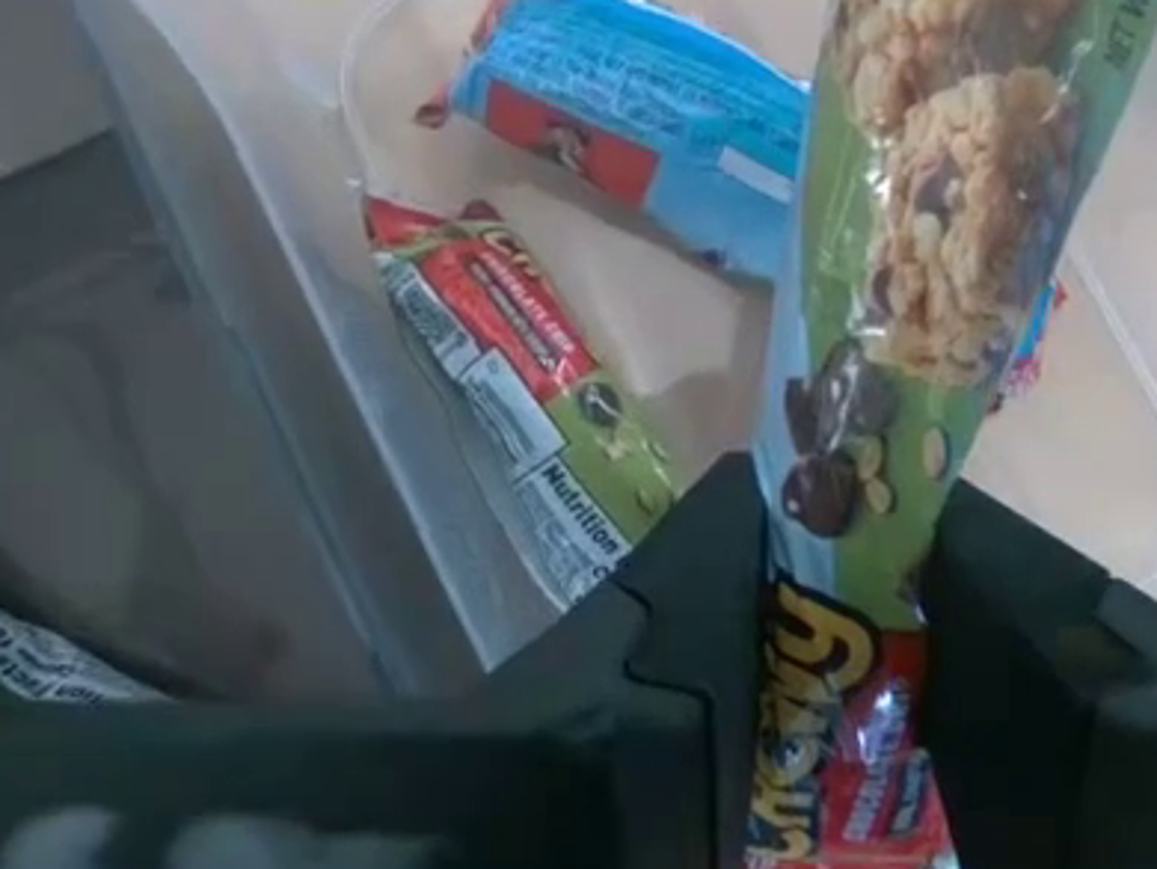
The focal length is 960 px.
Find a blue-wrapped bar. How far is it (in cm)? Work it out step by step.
Location: (621, 102)
Edge pixels: (611, 193), (703, 27)
Size in pixels = sqrt((703 - 611)^2 + (193 - 27)^2) = 190 px
Physical size: about 3.4 cm
Depth = focal length * physical size / size in pixels = 960 * 3.4 / 190 = 17.2 cm
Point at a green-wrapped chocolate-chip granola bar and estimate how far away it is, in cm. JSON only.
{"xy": [944, 173], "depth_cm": 7.1}
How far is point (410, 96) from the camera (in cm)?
19.5
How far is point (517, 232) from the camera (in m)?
0.190
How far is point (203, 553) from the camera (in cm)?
18.1
